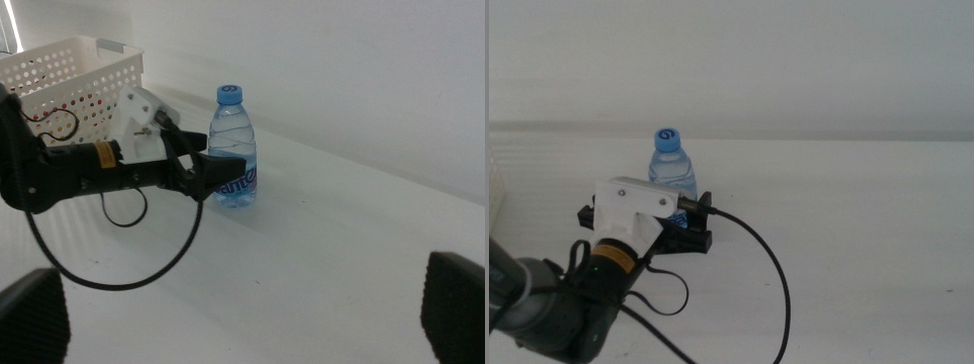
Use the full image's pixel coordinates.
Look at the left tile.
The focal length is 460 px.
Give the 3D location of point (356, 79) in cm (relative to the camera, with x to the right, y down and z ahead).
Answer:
(17.9, -16.2, 73.2)

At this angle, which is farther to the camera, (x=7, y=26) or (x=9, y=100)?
(x=7, y=26)

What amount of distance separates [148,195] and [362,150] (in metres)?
0.37

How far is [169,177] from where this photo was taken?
507mm

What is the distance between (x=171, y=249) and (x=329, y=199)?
0.782 ft

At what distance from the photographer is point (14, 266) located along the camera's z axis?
0.54 m

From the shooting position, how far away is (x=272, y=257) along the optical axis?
0.55 metres

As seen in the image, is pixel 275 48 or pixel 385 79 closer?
pixel 385 79

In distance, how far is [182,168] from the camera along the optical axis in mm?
486

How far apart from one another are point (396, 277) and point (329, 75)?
365 millimetres

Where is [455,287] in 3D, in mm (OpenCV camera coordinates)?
(49, 24, 108)

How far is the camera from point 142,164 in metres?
0.49

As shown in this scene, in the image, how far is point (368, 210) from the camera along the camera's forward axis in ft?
2.07

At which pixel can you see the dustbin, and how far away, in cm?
(58, 64), 84.5 cm

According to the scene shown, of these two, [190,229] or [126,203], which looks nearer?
[190,229]

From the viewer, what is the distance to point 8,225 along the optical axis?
0.60 metres

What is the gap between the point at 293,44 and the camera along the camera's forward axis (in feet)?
2.53

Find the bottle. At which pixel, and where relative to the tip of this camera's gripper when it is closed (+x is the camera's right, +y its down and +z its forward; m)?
[233, 151], offset (-0.013, -0.072, 0.465)

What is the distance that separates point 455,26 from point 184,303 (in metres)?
0.49
